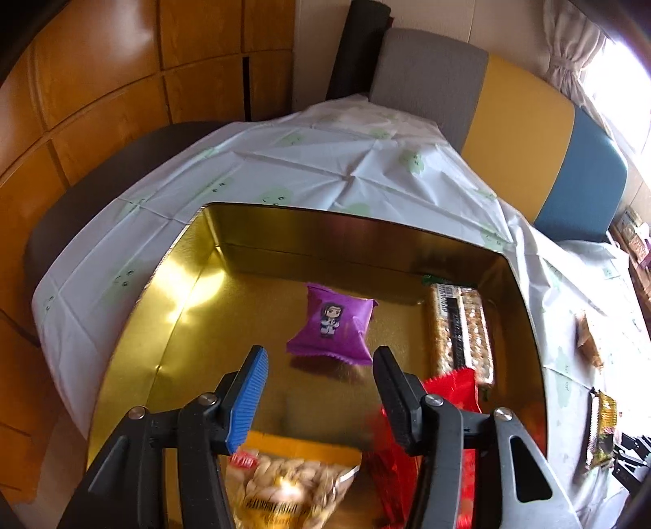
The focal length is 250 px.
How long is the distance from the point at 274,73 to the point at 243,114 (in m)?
0.28

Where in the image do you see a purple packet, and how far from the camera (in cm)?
(332,330), 15.2 cm

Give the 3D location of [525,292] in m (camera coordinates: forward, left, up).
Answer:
(0.216, -0.237, -0.009)

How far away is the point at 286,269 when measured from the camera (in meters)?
0.21

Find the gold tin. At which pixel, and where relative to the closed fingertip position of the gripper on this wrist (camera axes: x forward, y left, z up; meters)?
(163, 309), offset (0.027, 0.115, 0.016)

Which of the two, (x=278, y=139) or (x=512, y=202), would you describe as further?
(x=512, y=202)

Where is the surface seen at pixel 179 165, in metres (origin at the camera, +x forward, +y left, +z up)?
(0.331, 0.232, 0.198)

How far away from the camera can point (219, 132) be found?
412 millimetres

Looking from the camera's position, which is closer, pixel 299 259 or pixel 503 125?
pixel 299 259

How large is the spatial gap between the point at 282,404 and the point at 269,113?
123.9 cm

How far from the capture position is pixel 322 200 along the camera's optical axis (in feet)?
0.90

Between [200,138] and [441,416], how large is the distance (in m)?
0.56

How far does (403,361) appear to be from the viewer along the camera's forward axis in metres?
0.17

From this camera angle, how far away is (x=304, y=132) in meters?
0.40

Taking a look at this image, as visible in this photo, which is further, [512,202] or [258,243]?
[512,202]

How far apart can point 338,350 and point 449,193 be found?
29.5cm

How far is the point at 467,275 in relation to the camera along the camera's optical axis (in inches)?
7.86

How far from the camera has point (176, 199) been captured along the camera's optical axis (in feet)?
0.90

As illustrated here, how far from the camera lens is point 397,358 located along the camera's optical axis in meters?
0.17
